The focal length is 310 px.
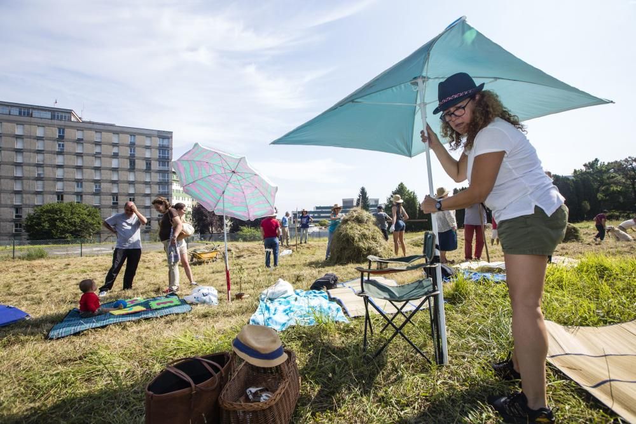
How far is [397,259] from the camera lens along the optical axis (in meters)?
2.89

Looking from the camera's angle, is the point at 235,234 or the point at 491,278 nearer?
the point at 491,278

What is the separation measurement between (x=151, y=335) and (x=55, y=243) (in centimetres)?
2110

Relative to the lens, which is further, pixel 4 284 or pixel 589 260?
pixel 4 284

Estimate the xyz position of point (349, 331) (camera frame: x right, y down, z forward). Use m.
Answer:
(0.33, 1.26, 3.21)

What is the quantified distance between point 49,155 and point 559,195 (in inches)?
2976

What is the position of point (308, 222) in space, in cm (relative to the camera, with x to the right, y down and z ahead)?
(-46, 54, 1534)

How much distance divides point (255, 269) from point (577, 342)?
7136mm

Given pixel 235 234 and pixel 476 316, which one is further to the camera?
pixel 235 234

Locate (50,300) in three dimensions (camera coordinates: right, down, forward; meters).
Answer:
(-4.70, 1.55, 5.37)

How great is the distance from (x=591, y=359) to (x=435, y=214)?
4.84 feet

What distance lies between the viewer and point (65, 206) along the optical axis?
42188 millimetres

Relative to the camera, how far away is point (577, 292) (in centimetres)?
347

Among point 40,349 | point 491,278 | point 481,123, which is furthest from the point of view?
point 491,278

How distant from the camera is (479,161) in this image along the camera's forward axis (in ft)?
5.51

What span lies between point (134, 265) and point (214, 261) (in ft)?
16.9

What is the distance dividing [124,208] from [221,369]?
210 inches

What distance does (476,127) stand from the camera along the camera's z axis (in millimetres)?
1814

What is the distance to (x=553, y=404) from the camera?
1842 mm

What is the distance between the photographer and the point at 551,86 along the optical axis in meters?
2.52

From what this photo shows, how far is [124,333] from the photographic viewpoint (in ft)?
11.5

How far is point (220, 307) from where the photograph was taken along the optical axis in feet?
14.6

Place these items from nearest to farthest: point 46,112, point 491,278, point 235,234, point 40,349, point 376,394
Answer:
point 376,394, point 40,349, point 491,278, point 235,234, point 46,112
